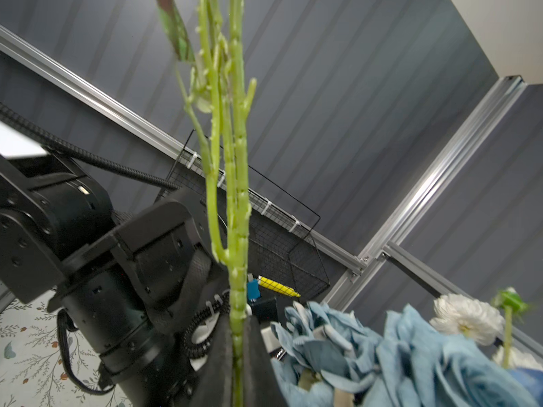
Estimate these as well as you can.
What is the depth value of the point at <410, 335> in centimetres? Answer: approximately 14.4 centimetres
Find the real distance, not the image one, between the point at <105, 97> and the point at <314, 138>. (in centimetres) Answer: approximately 44.0 centimetres
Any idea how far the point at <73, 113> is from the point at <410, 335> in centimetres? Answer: approximately 56.7 centimetres
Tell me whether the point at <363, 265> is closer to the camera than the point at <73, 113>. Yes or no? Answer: no
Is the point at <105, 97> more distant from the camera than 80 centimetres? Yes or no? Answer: no
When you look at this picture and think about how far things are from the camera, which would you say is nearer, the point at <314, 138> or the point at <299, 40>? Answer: the point at <299, 40>
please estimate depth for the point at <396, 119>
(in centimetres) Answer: approximately 59.6 centimetres
